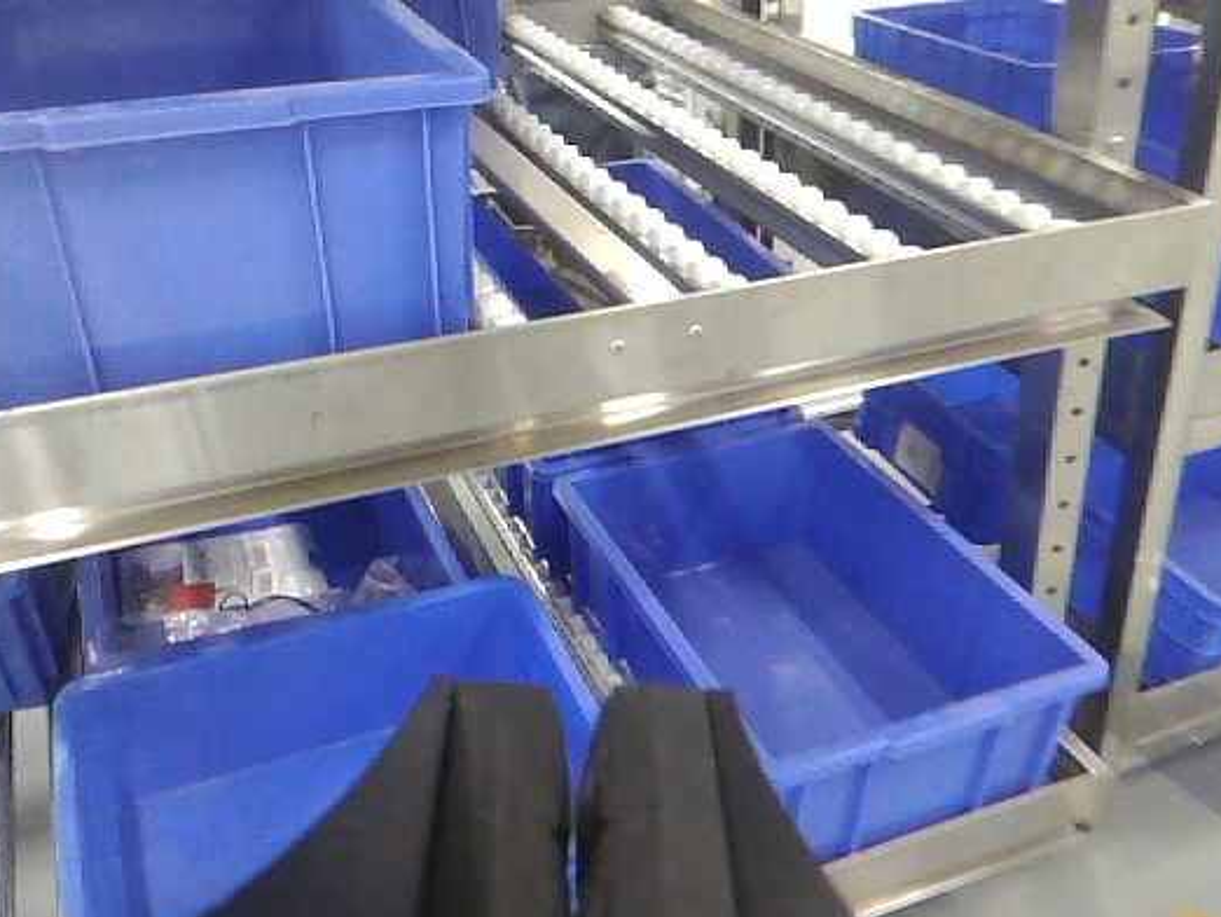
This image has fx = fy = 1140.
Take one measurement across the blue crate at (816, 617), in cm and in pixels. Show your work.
Real size ≈ 49.8 cm
Endpoints: (657, 462), (1000, 797)
Size in the image = √((1000 - 657)² + (797 - 462)²) = 479 px
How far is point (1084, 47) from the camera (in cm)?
93.8
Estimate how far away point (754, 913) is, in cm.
8.2
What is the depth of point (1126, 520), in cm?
109.5
